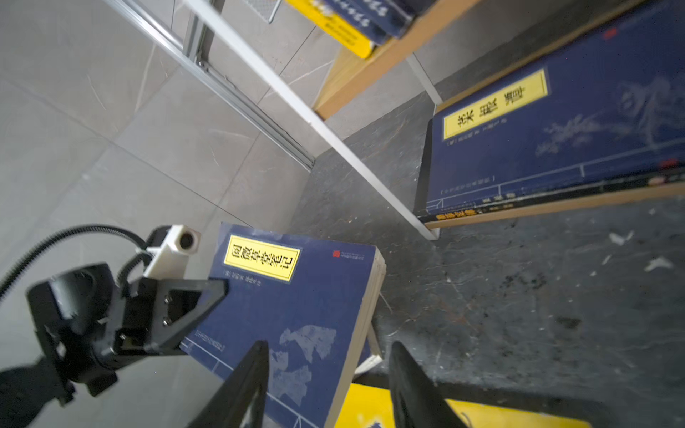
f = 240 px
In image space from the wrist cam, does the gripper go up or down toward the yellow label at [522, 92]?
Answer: Up
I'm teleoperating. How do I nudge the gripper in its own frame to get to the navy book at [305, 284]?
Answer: Left 0.017 meters, down 0.057 meters, forward 0.100 meters
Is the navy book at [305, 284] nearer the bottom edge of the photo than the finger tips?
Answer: No
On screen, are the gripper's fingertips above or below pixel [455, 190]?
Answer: Below
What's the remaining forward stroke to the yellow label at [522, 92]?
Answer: About 0.185 meters
